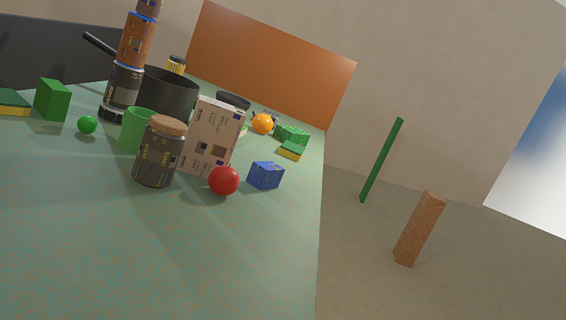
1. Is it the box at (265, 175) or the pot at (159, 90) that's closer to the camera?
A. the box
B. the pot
A
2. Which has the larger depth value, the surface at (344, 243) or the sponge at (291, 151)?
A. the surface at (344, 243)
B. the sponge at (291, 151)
A
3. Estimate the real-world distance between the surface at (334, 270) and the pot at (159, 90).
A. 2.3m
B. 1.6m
B
